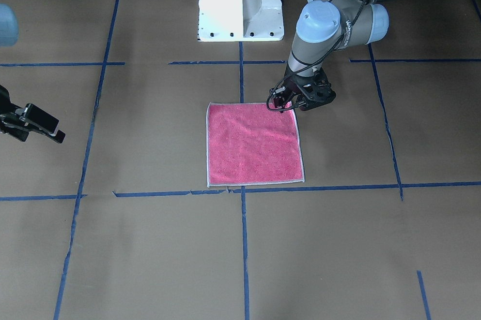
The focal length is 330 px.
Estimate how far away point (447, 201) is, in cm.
84.7
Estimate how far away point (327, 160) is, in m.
0.880
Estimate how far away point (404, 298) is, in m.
0.745
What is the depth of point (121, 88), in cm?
94.0
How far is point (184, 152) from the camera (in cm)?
87.4
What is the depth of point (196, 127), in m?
0.896
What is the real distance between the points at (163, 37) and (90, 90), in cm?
26.5
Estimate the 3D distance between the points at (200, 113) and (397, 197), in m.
0.562
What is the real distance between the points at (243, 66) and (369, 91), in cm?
37.5
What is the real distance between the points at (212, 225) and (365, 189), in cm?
39.1
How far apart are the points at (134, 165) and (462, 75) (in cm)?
98.1
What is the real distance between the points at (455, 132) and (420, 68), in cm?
22.5
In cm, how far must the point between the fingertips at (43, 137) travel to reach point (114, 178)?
21.2
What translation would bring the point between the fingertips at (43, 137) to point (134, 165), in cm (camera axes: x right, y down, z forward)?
10.1, 6.2, 19.4
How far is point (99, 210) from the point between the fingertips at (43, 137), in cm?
22.7
